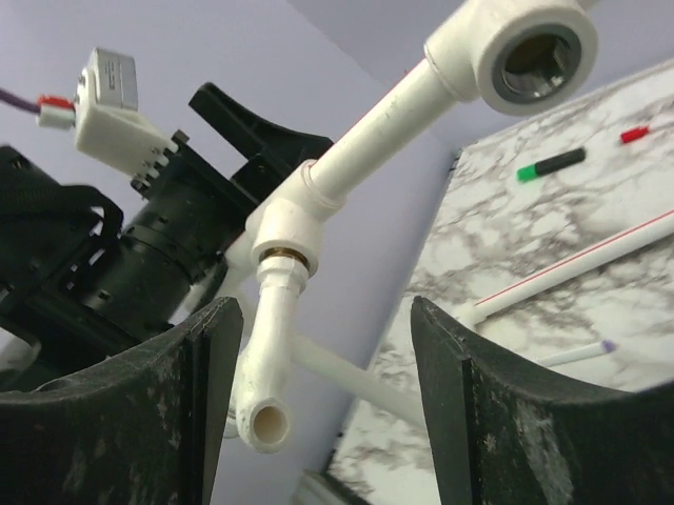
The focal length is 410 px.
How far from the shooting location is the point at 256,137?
26.4 cm

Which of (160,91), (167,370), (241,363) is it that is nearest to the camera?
(167,370)

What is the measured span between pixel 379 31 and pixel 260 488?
32.72 inches

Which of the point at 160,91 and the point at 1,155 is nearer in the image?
the point at 1,155

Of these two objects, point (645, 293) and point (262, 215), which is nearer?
point (262, 215)

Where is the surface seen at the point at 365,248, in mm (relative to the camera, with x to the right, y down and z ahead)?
(50, -13, 819)

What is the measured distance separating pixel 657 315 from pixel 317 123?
60.9 centimetres

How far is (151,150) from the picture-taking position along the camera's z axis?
10.32 inches

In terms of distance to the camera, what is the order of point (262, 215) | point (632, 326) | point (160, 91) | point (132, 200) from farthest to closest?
point (160, 91) → point (132, 200) → point (632, 326) → point (262, 215)

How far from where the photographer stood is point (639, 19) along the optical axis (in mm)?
568

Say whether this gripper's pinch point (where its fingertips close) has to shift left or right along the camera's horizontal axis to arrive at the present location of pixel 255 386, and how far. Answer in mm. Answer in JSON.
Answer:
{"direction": "left", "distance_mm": 30}

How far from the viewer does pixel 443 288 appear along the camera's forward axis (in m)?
0.70

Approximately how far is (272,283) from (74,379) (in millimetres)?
129

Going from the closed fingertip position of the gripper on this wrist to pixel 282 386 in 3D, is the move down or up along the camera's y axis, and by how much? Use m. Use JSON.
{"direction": "down", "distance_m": 0.037}

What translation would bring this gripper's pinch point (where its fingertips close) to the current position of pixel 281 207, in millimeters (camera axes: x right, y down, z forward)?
(-26, -46, 77)

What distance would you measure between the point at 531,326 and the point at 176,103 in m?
0.62

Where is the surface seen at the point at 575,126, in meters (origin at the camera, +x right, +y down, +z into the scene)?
(0.382, -0.209, 0.664)

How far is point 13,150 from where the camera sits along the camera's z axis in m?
0.21

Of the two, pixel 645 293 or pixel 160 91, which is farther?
pixel 160 91

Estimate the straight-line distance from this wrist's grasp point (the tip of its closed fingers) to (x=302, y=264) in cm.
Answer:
7.1

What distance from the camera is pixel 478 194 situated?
77.4cm

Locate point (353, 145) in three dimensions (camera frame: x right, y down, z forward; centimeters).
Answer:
(0.6, -5.5, 20.6)

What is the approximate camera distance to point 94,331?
21.8 cm

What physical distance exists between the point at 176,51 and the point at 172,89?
6.8 cm

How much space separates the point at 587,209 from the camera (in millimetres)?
558

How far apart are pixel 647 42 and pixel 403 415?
0.62 meters

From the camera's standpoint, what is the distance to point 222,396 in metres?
0.13
